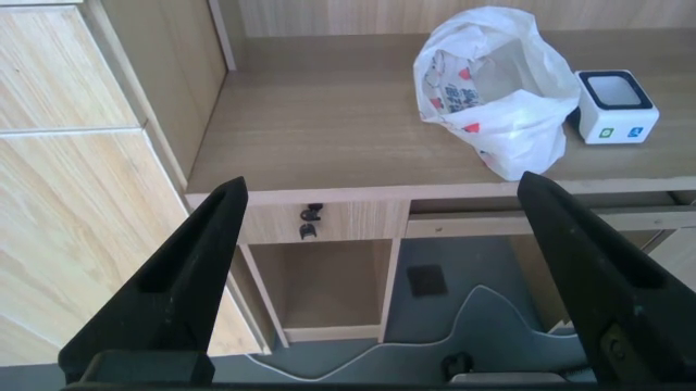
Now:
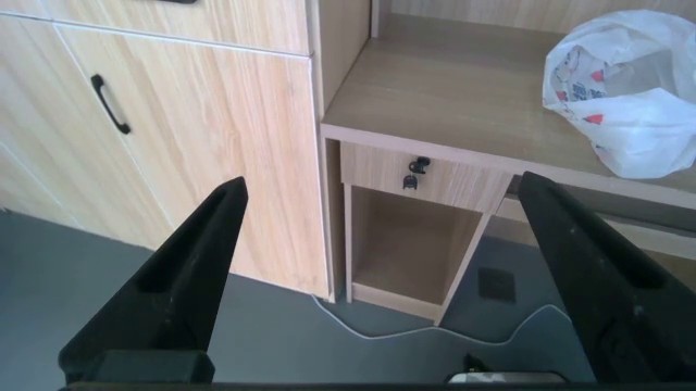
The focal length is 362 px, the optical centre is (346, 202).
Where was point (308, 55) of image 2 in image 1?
[139, 126]
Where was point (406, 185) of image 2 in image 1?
[304, 234]
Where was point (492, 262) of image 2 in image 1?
[416, 259]
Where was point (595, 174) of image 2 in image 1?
[486, 183]
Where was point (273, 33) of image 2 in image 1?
[82, 108]
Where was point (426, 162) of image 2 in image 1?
[319, 207]
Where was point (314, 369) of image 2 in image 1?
out of view
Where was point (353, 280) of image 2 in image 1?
[284, 327]
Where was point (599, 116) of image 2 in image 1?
[476, 125]
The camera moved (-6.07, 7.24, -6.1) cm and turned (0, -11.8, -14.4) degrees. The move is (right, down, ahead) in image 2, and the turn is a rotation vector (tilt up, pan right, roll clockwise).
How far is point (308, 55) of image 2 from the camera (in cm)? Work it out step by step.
In image 1: (139, 126)
Lens distortion: small
With the camera's turn undone = (139, 126) rotated by (0, 11.8, 14.4) degrees = (250, 96)
Shift in x = 250 - 308 = -58 px
Pixels from centre = 250 - 346 = -96 px
Depth = (focal length * move right - pixels from centre * move ahead) / shift = (362 * (-6.07) - (-96) * (-6.1)) / (-58) = (-2197.34 - 585.6) / (-58) = -2782.94 / (-58) = 48.0 cm
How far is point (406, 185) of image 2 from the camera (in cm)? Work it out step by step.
In image 1: (304, 234)
Lens distortion: small
With the camera's turn undone = (304, 234) rotated by (0, 11.8, 14.4) degrees = (371, 232)
Shift in y = 232 - 185 = 47 px
Pixels from centre = 232 - 202 = 30 px
Depth = (focal length * move down - pixels from centre * move ahead) / shift = (362 * 7.24 - 30 * (-6.1)) / 47 = (2620.88 - (-183)) / 47 = 2803.88 / 47 = 59.7 cm
